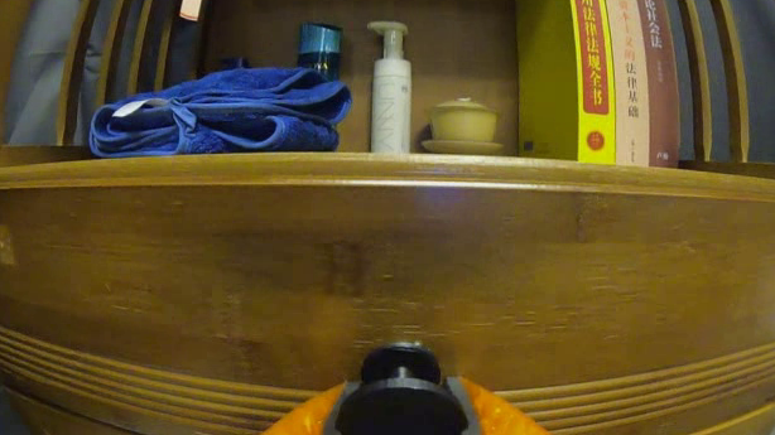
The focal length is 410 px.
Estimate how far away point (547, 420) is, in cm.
15.4
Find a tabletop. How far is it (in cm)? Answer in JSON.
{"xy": [394, 168], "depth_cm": 13.7}
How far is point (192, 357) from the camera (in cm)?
14.7
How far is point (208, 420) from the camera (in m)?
0.150
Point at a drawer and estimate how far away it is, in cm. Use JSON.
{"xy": [394, 288], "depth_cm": 14.3}
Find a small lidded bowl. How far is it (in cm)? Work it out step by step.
Position in the image: (462, 125)
Edge pixels: (429, 126), (497, 126)
Span in the image = 497 - 429 = 68 px
Physical span ≈ 7.9 cm
Distance from the camera = focal length · physical span / span in the image = 410 · 7.9 / 68 = 47.6 cm
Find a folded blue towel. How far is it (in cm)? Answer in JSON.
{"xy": [222, 112], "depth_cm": 24.2}
